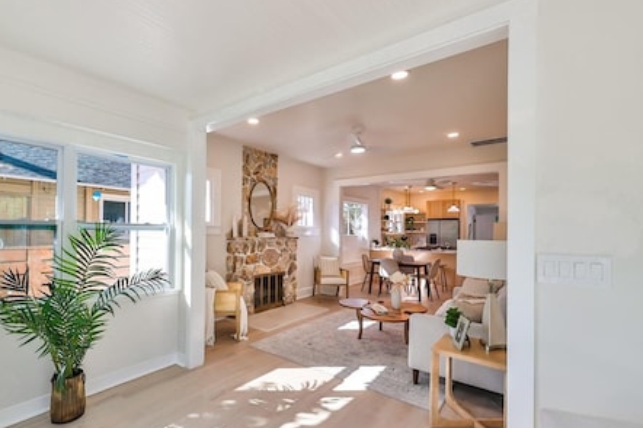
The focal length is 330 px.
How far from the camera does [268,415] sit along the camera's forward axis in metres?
2.33

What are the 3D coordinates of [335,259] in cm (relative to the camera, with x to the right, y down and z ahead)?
(20, 97, 682)

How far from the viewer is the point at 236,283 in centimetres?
459

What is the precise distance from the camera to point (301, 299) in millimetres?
6395

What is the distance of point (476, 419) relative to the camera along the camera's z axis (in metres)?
2.44

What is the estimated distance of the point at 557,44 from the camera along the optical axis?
5.40 feet

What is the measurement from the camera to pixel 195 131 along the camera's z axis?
318cm

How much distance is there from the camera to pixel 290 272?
19.6ft

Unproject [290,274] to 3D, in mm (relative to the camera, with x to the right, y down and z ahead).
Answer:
(-638, 1133, 5965)

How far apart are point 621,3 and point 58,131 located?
3258mm

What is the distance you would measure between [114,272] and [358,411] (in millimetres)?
2381

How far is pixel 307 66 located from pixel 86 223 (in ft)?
7.16

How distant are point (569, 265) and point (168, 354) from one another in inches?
126

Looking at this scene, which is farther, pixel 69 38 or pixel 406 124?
pixel 406 124

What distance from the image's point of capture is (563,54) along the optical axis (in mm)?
1632

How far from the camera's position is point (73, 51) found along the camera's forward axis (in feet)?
6.70

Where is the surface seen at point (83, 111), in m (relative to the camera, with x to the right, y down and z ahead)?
(-1.91, -0.82, 2.38)

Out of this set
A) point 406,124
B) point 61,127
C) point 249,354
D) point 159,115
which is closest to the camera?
point 61,127

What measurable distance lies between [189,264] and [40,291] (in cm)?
127

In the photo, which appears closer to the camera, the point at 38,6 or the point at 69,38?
the point at 38,6

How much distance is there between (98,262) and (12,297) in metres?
0.59

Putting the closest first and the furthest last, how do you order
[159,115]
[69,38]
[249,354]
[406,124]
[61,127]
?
1. [69,38]
2. [61,127]
3. [159,115]
4. [249,354]
5. [406,124]

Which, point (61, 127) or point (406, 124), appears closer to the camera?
point (61, 127)
